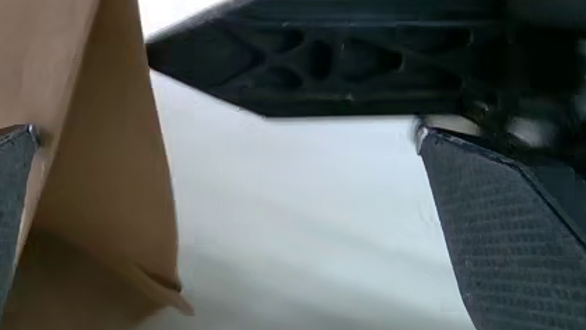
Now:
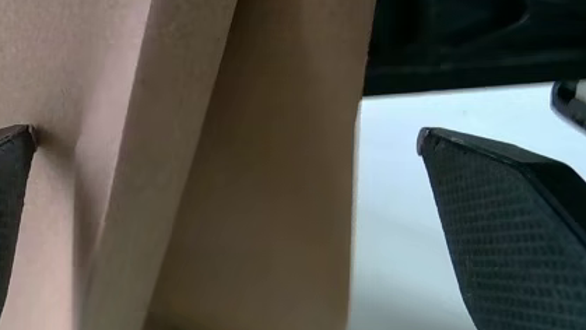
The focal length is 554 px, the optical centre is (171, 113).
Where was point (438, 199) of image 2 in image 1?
on the gripper
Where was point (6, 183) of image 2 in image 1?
on the gripper
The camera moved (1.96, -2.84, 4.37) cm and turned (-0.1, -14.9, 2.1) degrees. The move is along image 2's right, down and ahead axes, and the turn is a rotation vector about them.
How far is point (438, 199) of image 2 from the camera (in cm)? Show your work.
Same point in image 1: it moves with the camera, so can't triangulate
Depth by eye ≈ 9.3 cm
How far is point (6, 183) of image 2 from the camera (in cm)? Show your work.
Same point in image 1: it moves with the camera, so can't triangulate
Depth by eye ≈ 8.2 cm
